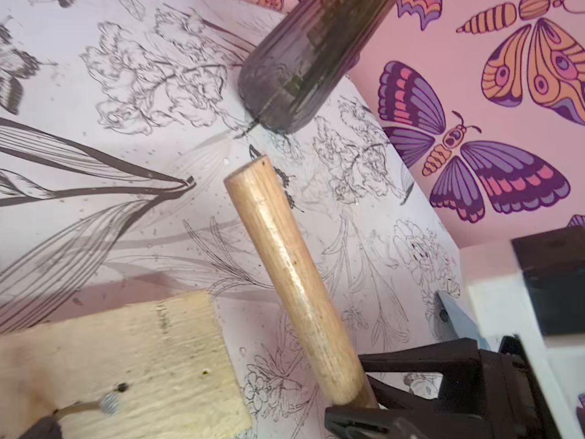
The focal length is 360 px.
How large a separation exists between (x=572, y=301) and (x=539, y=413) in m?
0.076

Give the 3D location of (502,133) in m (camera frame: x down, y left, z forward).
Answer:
(-0.122, -0.313, 0.633)

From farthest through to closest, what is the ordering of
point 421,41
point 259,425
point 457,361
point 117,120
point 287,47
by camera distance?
point 421,41 → point 287,47 → point 117,120 → point 259,425 → point 457,361

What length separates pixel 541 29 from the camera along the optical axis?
0.590 meters

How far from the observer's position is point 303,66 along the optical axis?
0.403 metres

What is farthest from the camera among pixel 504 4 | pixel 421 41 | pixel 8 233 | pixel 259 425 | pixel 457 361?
pixel 421 41

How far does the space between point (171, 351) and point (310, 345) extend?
7.9 cm

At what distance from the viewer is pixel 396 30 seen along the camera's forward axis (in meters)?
0.696

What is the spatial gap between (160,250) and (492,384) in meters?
0.218

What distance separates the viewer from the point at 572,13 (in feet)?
1.866

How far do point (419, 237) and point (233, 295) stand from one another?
0.369 meters

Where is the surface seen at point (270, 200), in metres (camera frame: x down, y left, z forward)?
(-0.009, 0.013, 0.192)

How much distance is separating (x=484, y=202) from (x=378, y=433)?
540mm

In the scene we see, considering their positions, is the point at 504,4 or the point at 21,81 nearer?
the point at 21,81

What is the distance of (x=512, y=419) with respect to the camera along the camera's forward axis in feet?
0.643

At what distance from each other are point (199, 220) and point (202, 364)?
0.131 meters

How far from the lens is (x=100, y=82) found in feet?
0.975

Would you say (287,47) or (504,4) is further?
(504,4)

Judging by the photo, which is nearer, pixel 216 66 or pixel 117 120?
pixel 117 120

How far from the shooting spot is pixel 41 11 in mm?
289

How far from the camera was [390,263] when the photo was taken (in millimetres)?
486

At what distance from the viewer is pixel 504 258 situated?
17.0cm

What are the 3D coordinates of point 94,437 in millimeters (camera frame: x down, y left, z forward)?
(92, 89, 147)
